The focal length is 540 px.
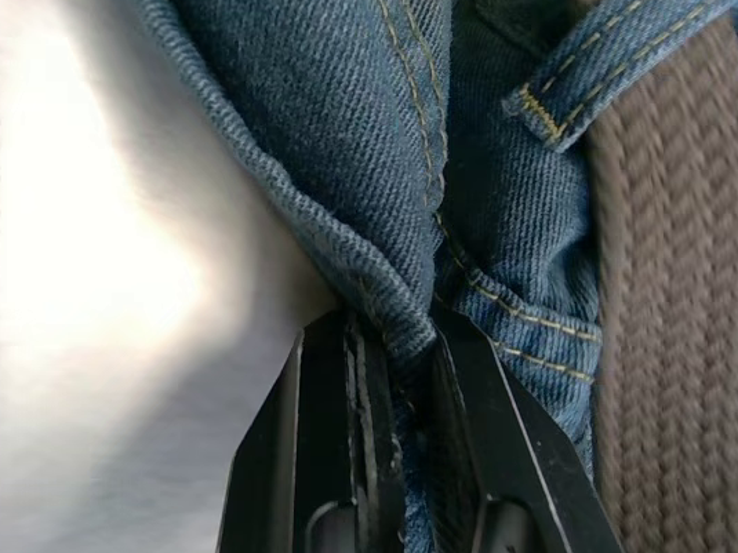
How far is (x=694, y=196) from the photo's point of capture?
0.098 m

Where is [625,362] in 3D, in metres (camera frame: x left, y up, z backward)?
(-0.049, -0.016, -0.105)

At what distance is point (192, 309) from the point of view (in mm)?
85

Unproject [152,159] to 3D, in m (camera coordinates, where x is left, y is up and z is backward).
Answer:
(0.033, 0.018, -0.080)

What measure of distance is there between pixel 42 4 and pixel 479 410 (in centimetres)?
7.9

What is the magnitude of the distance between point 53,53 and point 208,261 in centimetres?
3.6

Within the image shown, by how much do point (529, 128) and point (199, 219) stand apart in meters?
0.056

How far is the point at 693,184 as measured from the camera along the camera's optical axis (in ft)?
0.318

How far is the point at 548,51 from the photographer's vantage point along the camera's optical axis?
89 mm

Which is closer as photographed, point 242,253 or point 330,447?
point 330,447

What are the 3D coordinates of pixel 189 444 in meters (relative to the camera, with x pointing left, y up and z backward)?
(0.028, -0.026, -0.084)

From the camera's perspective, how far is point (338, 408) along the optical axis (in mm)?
65

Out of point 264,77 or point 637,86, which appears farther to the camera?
point 637,86

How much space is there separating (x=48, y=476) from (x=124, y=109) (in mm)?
54

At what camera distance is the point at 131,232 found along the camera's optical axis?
79mm

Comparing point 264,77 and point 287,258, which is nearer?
point 264,77

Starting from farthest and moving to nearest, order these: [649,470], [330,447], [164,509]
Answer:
[649,470]
[164,509]
[330,447]

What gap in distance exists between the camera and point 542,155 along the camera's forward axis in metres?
0.091

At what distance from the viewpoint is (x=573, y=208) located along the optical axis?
92mm

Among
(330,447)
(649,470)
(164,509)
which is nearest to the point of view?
(330,447)

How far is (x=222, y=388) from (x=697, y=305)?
8.9 centimetres

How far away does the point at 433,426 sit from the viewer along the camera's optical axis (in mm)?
75
